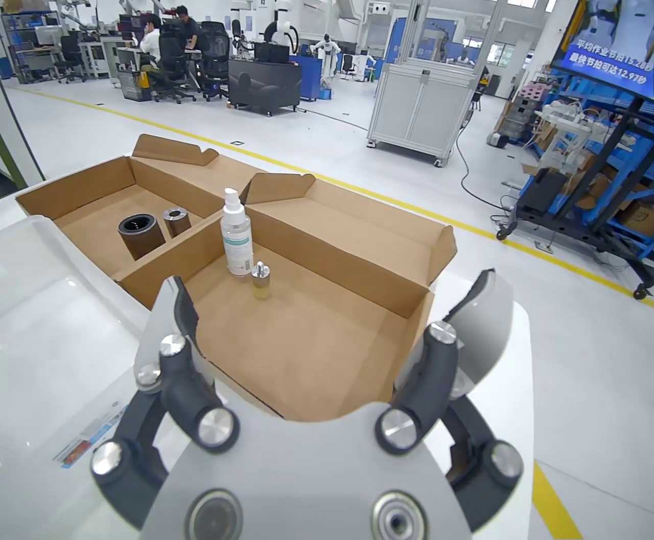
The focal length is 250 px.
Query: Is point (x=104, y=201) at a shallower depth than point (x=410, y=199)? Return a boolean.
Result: True
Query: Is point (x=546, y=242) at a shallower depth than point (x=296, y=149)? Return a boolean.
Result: True
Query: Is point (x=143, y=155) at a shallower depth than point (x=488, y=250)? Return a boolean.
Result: True
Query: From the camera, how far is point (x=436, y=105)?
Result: That's 247 cm.
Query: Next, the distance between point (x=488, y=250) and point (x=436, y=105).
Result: 179 cm
